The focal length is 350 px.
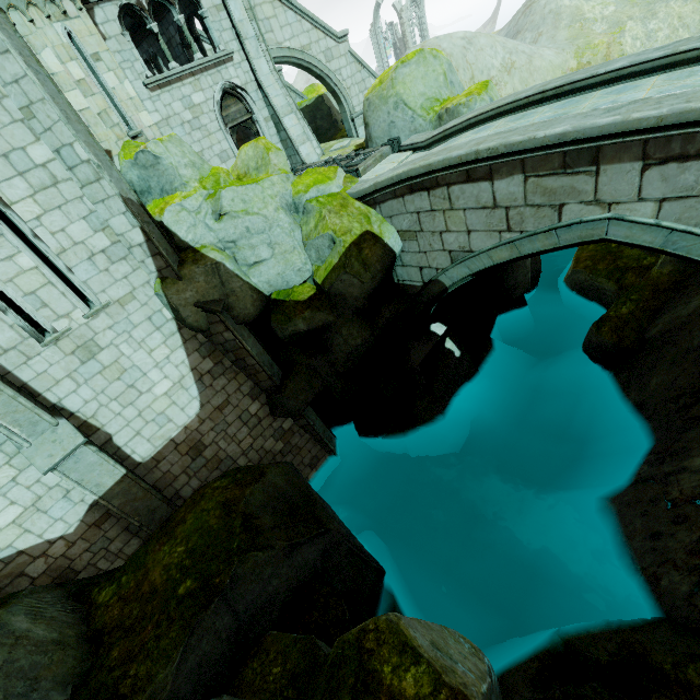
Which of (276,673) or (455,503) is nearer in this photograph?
(276,673)

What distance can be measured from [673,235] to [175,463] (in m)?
11.2

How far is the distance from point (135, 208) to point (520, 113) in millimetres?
8815

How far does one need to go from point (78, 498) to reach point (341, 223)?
863 cm

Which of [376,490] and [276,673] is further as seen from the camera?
[376,490]

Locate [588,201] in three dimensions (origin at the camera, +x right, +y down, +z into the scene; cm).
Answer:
(388, -241, 569)

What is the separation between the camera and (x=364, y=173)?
10.5m

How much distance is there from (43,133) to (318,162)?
9024mm

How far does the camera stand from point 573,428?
12281mm

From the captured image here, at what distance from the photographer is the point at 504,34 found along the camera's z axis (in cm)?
4316

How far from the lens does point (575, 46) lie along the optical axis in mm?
36438

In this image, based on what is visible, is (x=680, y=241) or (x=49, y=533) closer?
(x=680, y=241)

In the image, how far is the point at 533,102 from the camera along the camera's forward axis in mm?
7750

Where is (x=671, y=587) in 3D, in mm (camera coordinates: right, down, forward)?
(6370, 4721, 6945)

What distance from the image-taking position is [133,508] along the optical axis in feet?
26.3

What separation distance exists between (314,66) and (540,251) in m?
13.5

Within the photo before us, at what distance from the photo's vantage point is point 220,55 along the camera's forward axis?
1175cm

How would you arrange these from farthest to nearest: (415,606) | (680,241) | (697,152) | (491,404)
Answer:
(491,404) > (415,606) > (680,241) > (697,152)

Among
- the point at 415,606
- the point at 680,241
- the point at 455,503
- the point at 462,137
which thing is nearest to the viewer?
the point at 680,241

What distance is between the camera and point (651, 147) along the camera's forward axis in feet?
15.7

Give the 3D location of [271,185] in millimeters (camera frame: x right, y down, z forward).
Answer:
(-1871, -3939, 8375)

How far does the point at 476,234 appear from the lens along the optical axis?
7.35m

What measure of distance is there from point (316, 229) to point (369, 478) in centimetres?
982
